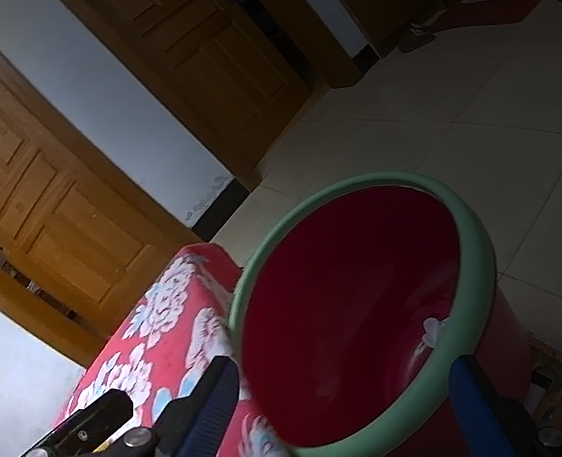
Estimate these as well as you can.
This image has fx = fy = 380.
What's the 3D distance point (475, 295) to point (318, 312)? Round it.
24 cm
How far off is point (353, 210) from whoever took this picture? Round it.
36 cm
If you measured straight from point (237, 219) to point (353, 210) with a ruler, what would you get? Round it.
163 cm
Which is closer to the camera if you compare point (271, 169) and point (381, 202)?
point (381, 202)
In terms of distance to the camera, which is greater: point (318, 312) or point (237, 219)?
point (237, 219)
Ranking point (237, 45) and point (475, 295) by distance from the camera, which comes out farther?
point (237, 45)
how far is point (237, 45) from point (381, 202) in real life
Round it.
222 cm
